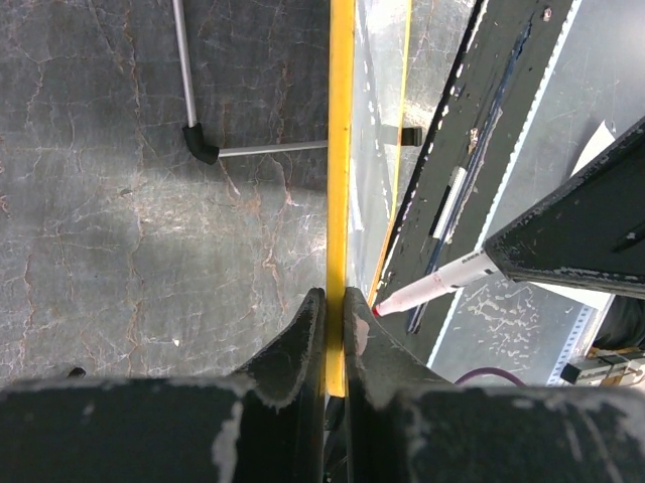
Weighing pixel <31, 376> against pixel <569, 72> for camera distance, the nearer is pixel <31, 376>.
Weighing pixel <583, 29> against pixel <642, 317> for camera distance, the nearer is pixel <583, 29>.
Weighing pixel <632, 181> against pixel <511, 152> for camera distance, the nearer is pixel <632, 181>.
From where the picture was taken, pixel <218, 33> is about 25 centimeters away.
As the crow flies, pixel <583, 29> to pixel <218, 33> is 38 centimeters.
